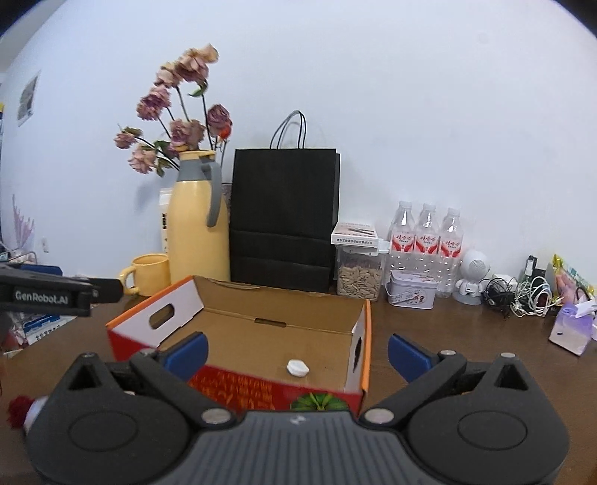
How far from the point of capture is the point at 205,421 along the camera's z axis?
53 mm

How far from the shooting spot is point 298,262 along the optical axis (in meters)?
0.633

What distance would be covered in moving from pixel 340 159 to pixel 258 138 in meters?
0.229

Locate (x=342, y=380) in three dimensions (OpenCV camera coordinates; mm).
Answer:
(58, 149, 348)

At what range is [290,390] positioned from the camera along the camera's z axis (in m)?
0.243

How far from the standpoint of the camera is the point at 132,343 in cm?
28.4

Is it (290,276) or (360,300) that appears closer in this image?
(360,300)

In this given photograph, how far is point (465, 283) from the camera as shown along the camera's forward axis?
61.5cm

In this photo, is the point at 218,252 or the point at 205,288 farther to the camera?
the point at 218,252

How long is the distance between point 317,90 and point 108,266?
1.022 meters

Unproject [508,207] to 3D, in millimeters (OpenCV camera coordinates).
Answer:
(557, -163, 572)

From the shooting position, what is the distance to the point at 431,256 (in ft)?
2.008

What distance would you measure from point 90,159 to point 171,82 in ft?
2.239

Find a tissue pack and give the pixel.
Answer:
[571,328]

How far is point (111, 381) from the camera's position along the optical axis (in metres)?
0.061

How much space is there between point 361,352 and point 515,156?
674mm

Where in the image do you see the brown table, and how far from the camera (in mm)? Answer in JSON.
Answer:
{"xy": [466, 335], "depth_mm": 456}

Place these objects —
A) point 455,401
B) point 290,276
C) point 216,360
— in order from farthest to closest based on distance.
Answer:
1. point 290,276
2. point 216,360
3. point 455,401

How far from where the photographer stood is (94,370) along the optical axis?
0.064 metres

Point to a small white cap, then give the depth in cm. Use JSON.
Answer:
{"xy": [297, 367], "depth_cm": 35.2}
